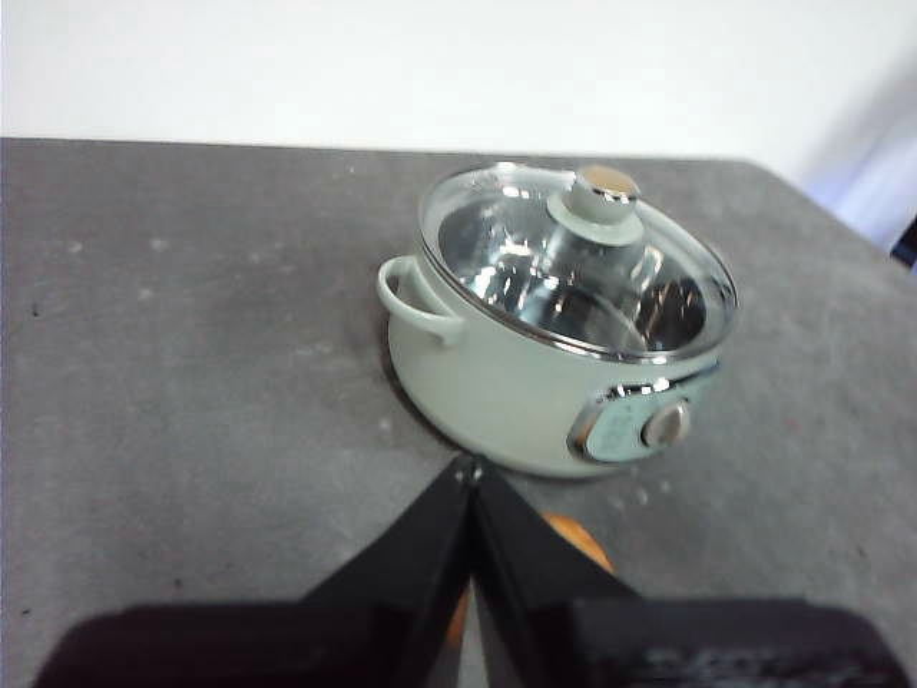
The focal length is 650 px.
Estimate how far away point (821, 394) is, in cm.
64.7
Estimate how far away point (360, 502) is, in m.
0.427
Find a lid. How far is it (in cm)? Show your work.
Pixel: (562, 254)
Opposite edges: (423, 204), (735, 307)
Size in pixels = √((735 − 423)² + (307 − 204)²) = 329 px
Physical size ≈ 23.5 cm
Distance = focal length × physical size / size in pixels = 650 × 23.5 / 329 = 46.4 cm
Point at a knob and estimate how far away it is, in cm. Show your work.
Pixel: (666, 426)
Opposite edges: (642, 438), (689, 415)
Size in pixels = √((689 − 642)² + (438 − 415)²) = 52 px
Physical size ≈ 3.3 cm
Distance = focal length × physical size / size in pixels = 650 × 3.3 / 52 = 41.2 cm
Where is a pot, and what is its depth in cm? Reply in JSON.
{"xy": [588, 354], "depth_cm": 37.7}
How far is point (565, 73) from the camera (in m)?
0.877
